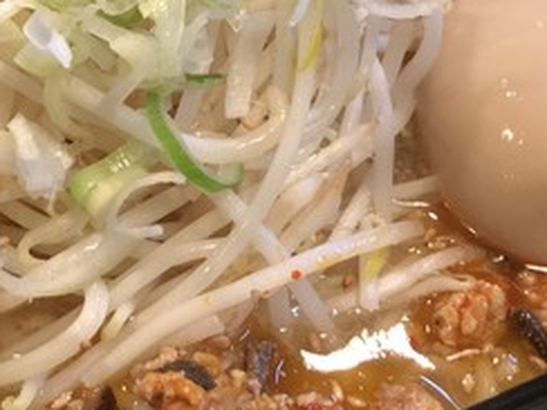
Measure the straight-line distance from the shredded green onion at <182, 151> to the point at <379, 254>. Use centimeters.
4.2 cm
I need to know if the shredded green onion at <182, 151> is closer than 40 cm to the camera.
Yes
For this image, determine the depth of the point at <133, 146>. Use centimeters.
29.2 cm
